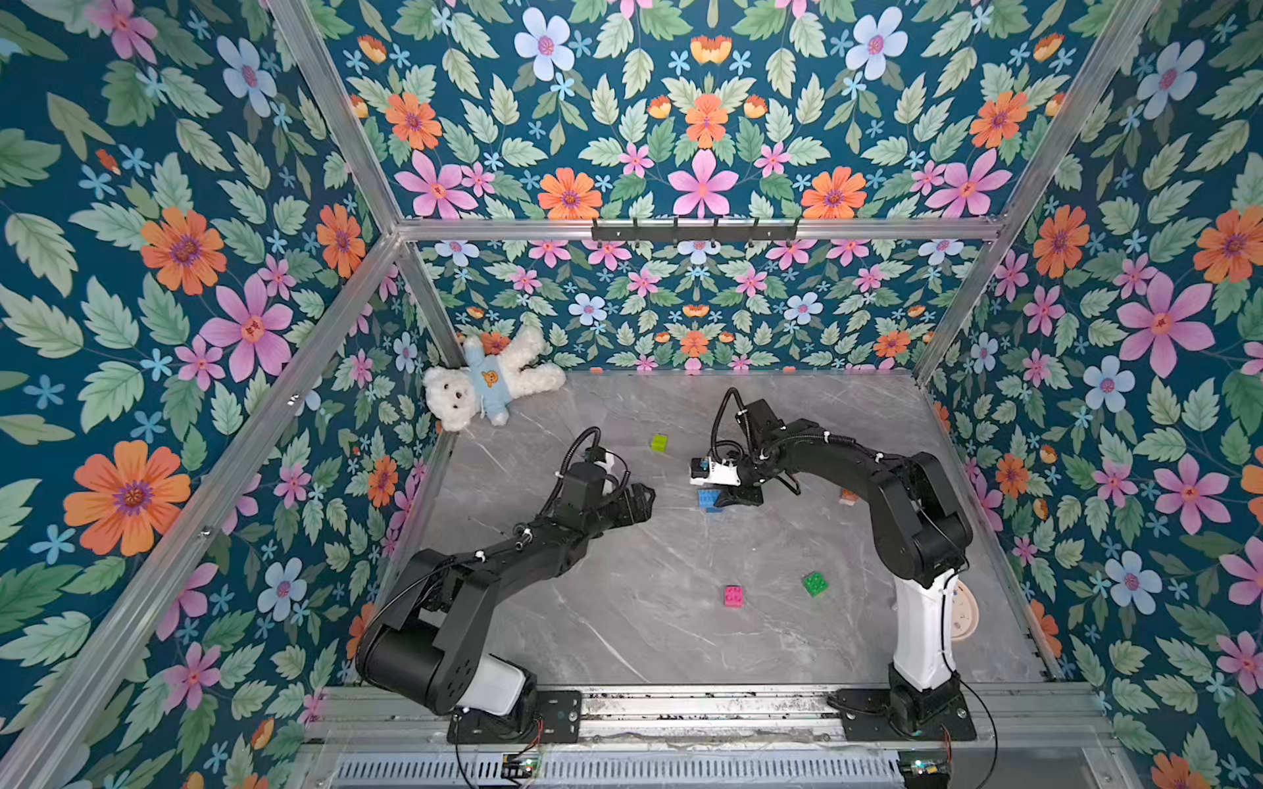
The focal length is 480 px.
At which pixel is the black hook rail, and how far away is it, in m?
(604, 230), 0.930 m
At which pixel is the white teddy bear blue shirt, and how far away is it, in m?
(487, 382), 1.097 m
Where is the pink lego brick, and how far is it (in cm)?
(733, 594), 85.9 cm
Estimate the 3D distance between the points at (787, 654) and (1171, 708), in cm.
51.0
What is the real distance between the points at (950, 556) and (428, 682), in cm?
56.3
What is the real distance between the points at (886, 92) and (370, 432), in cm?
108.3
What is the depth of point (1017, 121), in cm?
81.2
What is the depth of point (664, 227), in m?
0.934
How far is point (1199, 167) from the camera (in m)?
0.619
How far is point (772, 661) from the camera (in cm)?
80.7
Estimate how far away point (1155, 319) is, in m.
0.677
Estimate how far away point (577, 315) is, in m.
1.127
